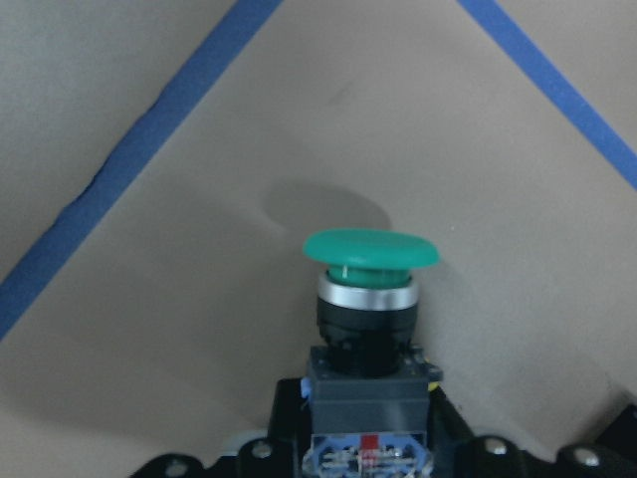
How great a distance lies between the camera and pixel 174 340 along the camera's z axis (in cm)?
14.5

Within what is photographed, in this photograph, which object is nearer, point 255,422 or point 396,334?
point 396,334

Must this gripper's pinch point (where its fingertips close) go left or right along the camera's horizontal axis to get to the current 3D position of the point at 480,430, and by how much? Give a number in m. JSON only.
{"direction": "right", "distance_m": 0.046}

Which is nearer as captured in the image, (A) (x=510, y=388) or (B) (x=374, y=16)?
(B) (x=374, y=16)

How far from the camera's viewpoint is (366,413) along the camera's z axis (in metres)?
0.13

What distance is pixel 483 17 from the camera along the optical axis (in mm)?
155

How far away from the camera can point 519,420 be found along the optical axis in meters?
0.17

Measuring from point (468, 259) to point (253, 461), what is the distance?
9.9cm

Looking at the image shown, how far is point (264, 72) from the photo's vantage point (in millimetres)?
142

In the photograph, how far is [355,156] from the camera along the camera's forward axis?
151 mm

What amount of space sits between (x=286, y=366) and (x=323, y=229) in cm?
4.7

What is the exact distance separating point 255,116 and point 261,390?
0.09 metres

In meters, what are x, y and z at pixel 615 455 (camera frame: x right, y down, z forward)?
(0.068, 0.050, 0.107)

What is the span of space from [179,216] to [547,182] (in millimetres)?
128

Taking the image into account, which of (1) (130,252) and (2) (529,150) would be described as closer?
(1) (130,252)

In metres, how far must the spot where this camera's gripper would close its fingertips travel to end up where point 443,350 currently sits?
0.04

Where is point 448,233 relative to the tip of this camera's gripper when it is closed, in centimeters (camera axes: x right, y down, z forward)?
(3.2, -6.0, 0.0)

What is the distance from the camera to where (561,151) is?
166 millimetres

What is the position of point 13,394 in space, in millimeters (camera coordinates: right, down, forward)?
(-92, 46, 137)

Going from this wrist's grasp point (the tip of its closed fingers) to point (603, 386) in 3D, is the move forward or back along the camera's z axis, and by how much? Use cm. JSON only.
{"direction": "forward", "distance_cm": 2.0}

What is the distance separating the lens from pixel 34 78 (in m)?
0.13

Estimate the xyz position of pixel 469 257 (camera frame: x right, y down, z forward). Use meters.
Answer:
(0.052, 0.006, 0.163)

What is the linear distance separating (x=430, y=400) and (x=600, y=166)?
10.8 cm

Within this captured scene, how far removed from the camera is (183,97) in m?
0.14

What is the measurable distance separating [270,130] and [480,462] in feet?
0.35
